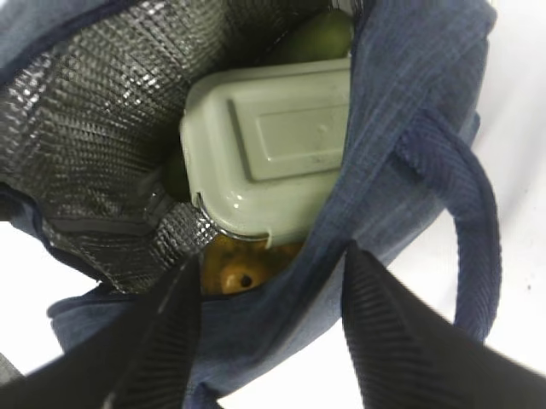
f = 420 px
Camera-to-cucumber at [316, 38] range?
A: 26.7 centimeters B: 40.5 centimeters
A
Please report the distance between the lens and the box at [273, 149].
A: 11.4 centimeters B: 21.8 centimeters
B
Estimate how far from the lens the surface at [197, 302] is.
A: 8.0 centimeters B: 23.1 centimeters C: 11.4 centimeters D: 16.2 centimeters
C
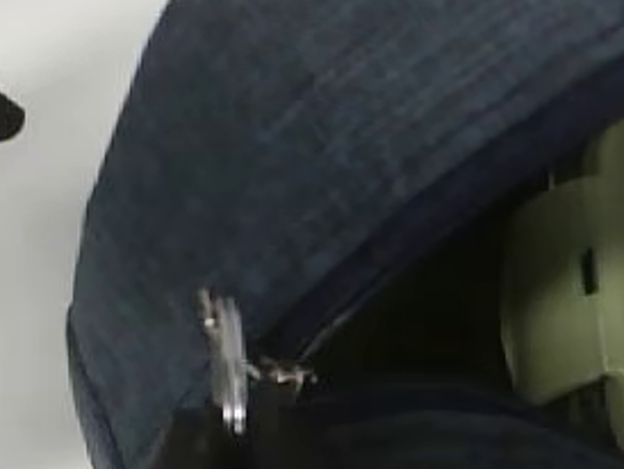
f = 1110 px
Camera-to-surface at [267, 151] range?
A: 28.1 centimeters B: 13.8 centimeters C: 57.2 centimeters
B
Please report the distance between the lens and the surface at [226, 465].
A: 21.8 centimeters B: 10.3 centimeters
B
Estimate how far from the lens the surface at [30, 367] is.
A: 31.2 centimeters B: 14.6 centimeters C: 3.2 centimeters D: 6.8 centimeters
A
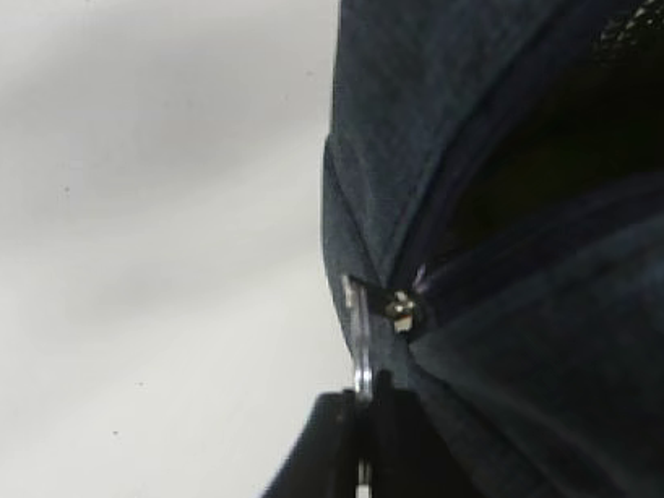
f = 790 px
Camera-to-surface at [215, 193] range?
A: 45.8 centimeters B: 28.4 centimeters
B
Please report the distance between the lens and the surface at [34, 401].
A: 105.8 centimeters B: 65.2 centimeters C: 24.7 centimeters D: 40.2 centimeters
C
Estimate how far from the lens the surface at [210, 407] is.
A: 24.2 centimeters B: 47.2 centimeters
A
